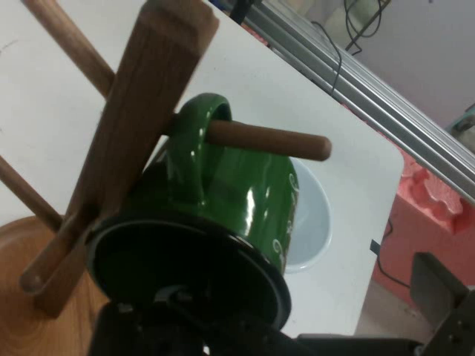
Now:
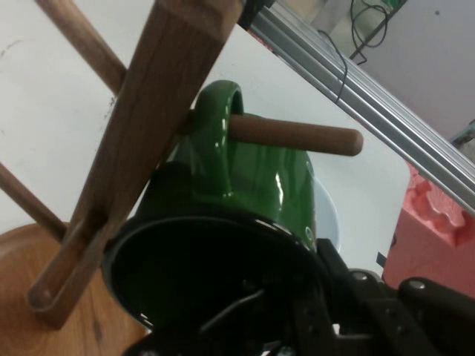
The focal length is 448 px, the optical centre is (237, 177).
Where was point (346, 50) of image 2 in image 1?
[341, 40]
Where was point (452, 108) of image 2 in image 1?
[448, 96]
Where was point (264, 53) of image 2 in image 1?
[258, 47]
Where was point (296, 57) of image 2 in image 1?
[291, 49]
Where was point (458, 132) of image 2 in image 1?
[455, 119]
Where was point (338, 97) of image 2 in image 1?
[333, 87]
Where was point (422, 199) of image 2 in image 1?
[420, 187]
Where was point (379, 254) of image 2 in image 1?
[373, 241]
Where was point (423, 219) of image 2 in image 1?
[421, 206]
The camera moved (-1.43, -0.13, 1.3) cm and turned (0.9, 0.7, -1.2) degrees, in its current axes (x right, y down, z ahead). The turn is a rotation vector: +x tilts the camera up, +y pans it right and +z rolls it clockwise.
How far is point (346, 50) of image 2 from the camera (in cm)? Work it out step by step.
Match in image 1: (341, 40)
Lens distortion: small
Corrected for the turn = (341, 40) rotated by (-0.9, -0.7, 1.2) degrees = (338, 50)
Disparity in x = 338 - 346 = -8 px, too small to triangulate
Depth ≈ 95.9 cm
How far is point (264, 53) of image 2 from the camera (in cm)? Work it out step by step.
Match in image 1: (258, 47)
Lens distortion: small
Corrected for the turn = (258, 47) rotated by (-0.9, -0.7, 1.2) degrees = (255, 55)
Disparity in x = 255 - 264 = -9 px, too small to triangulate
Depth ≈ 66.7 cm
